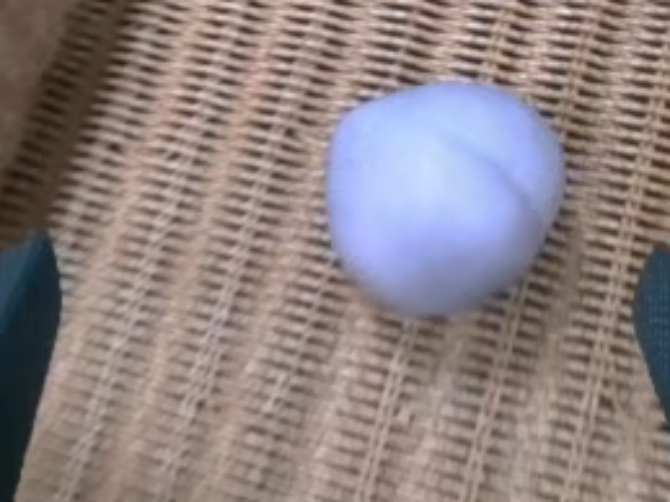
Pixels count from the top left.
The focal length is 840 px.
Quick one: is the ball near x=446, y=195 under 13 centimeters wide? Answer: yes
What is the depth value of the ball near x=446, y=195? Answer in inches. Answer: Looks like 8.7 inches.
